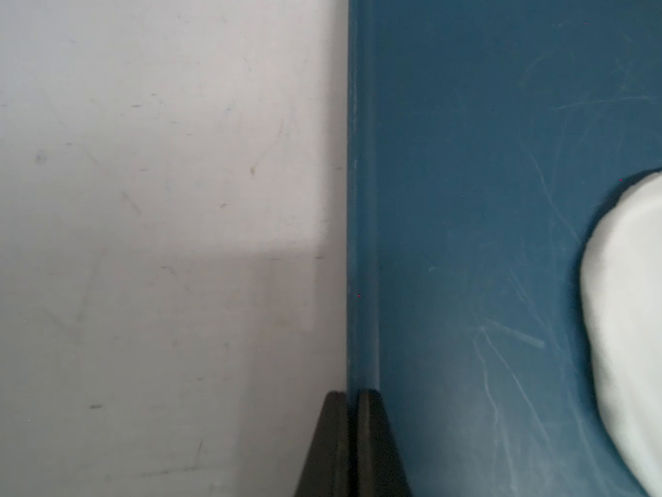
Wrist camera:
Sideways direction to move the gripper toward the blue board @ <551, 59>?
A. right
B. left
A
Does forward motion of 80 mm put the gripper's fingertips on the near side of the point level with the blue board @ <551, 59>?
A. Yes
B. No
B
